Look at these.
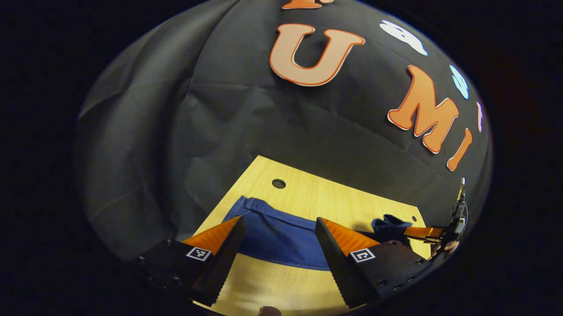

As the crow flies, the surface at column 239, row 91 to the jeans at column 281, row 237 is 0.58 m.
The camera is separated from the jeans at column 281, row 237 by 0.35 m.
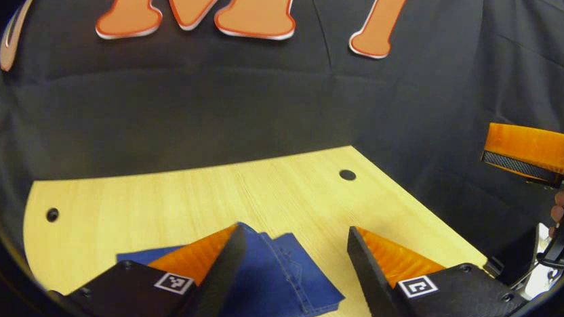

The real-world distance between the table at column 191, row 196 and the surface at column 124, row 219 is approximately 0.20 m.
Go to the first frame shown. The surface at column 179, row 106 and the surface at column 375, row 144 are 0.80 m apart.
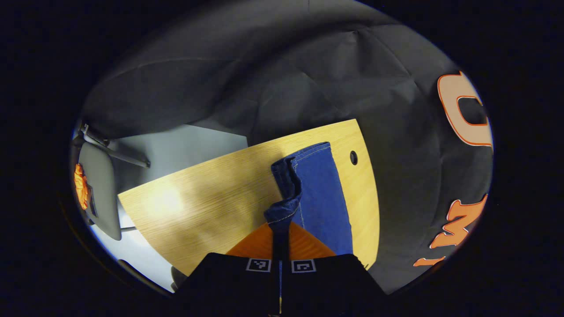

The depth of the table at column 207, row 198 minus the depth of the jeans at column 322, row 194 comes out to -0.15 m.
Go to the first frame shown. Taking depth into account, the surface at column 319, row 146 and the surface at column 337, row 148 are 0.08 m apart.
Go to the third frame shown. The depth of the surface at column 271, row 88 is 0.62 m.
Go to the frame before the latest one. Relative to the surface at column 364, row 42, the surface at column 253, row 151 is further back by 0.21 m.
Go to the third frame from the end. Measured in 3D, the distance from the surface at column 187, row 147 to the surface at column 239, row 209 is 0.44 m.
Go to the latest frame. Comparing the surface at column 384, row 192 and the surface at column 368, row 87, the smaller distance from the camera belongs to the surface at column 368, row 87.
